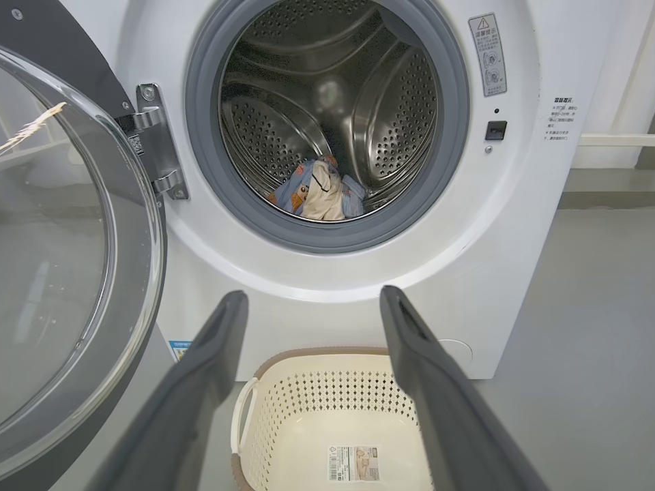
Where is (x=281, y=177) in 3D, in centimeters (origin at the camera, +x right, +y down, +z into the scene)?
(-8.4, -12.2, 59.3)

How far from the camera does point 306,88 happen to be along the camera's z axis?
64.4 cm

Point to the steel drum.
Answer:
[328, 98]

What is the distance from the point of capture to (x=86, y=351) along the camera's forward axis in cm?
28.1

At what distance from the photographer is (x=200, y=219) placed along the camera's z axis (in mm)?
432

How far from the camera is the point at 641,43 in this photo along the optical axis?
1.02 meters

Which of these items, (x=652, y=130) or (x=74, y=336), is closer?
(x=74, y=336)

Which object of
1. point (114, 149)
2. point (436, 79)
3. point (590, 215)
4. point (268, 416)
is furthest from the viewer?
point (590, 215)

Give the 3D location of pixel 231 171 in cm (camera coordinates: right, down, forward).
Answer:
(-12.7, -9.7, 43.2)

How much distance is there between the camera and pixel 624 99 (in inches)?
43.91

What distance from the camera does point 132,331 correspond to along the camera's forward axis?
0.26m

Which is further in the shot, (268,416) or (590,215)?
(590,215)

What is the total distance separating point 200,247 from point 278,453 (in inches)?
13.57

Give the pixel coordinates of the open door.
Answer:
[9,239]

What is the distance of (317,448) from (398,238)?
35.8 cm

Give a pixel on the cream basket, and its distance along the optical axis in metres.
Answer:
(324, 403), 0.569 metres

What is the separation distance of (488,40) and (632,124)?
50.80 inches

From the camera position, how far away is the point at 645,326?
2.243 ft

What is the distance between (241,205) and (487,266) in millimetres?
340

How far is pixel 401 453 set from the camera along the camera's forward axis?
1.687 ft
